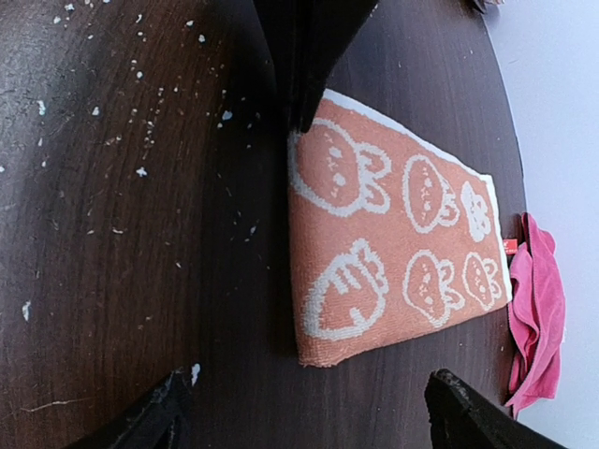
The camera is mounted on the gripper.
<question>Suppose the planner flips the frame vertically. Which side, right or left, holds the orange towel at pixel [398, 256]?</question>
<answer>right</answer>
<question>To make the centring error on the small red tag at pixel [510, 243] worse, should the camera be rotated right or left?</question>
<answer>left</answer>
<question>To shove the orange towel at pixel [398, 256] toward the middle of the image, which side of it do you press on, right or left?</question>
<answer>right</answer>
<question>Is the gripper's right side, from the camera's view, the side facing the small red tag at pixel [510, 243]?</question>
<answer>yes</answer>
